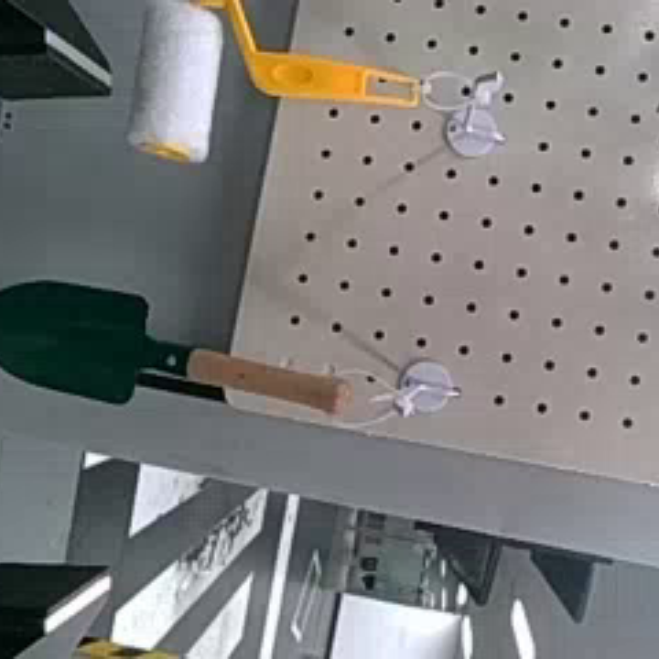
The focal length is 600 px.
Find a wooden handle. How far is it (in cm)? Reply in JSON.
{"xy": [322, 391], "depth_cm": 31.3}
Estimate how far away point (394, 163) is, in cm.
40.4
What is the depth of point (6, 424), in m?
0.45
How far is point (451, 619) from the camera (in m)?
3.73
